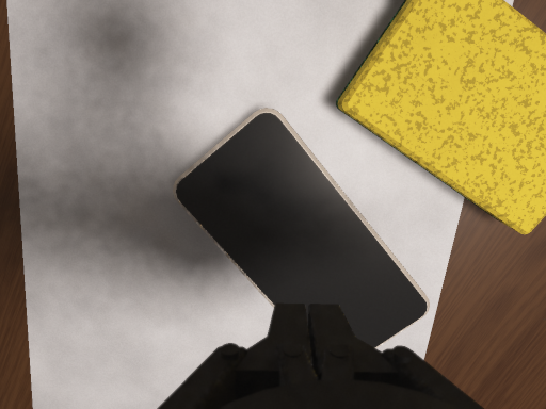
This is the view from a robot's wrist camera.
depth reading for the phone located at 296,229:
8 inches
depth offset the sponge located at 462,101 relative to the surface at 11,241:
-2 inches
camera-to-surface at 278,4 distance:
7 inches
